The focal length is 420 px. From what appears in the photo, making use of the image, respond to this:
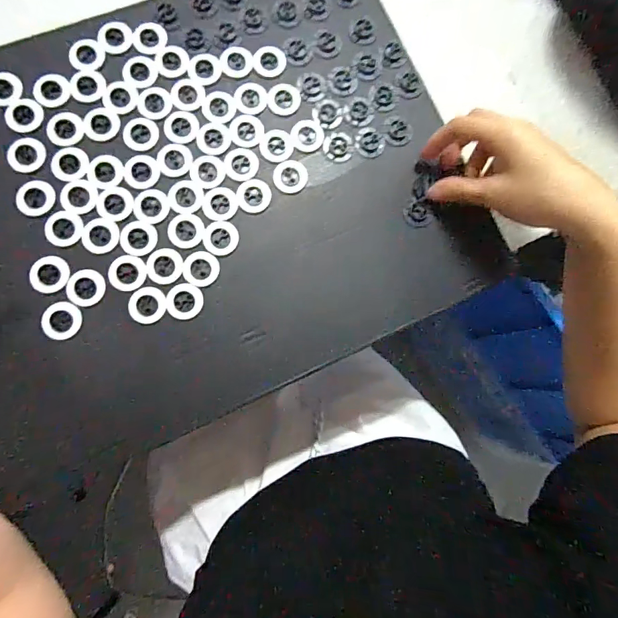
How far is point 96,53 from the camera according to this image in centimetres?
36.4

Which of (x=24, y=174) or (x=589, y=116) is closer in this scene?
(x=24, y=174)

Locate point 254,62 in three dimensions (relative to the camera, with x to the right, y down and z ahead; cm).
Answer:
(-4.9, -21.9, 37.5)

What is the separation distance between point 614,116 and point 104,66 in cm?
46.9

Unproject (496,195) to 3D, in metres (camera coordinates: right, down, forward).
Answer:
(0.141, -0.086, 0.318)

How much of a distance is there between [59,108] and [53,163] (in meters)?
0.051

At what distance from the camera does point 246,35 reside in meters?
0.379

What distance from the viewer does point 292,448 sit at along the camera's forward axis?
0.511 metres

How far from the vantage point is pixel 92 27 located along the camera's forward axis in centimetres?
37.1

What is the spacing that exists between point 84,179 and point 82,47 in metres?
0.119

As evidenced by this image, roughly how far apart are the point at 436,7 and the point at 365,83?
12.4cm

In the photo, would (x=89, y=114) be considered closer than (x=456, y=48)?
Yes

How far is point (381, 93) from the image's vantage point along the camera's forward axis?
15.10 inches

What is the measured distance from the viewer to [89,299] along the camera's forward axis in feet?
1.118

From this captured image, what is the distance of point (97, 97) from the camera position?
0.361 metres

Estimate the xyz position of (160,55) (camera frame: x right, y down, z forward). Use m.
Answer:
(-0.130, -0.222, 0.369)

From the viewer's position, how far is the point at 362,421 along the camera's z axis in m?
0.539

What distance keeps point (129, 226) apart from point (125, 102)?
0.360 feet

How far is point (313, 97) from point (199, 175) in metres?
0.124

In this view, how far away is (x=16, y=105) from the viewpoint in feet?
1.154

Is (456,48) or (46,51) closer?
(46,51)
